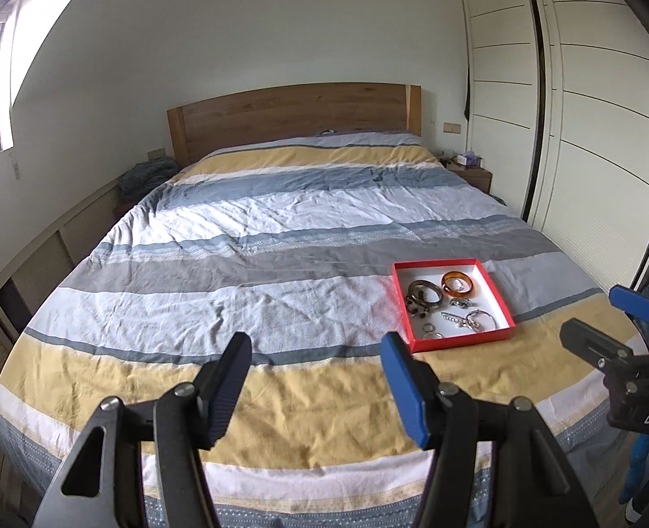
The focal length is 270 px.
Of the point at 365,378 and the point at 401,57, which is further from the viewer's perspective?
the point at 401,57

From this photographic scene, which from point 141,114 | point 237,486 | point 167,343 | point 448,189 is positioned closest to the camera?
point 237,486

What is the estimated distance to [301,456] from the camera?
280 mm

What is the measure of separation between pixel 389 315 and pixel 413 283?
9.6 cm

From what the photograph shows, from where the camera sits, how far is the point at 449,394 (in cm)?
7.2

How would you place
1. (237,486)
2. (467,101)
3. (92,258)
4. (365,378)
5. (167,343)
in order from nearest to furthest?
(237,486) < (365,378) < (167,343) < (92,258) < (467,101)

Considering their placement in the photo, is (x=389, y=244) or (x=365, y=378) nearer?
(x=365, y=378)

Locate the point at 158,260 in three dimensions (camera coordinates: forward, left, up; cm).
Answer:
(68.2, 48.3, 1.2)

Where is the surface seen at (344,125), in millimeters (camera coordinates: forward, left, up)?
(1732, -145, 978)

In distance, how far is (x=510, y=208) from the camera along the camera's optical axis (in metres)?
1.556

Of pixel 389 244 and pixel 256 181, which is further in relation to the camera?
pixel 256 181

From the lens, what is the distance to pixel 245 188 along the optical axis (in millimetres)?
1151

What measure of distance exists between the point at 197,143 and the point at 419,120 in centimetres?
164.8

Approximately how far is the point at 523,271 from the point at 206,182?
4.714 feet

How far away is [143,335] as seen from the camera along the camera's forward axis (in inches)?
17.39

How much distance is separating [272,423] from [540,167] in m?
1.852

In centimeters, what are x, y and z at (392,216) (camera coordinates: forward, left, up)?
(84.4, -22.0, 15.4)

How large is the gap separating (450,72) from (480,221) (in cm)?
164.1

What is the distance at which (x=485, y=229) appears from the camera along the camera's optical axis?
760 mm

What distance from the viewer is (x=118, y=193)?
5.010ft

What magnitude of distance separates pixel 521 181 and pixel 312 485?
6.347 feet

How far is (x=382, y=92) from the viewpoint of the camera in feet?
5.333

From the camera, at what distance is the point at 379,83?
1589 millimetres
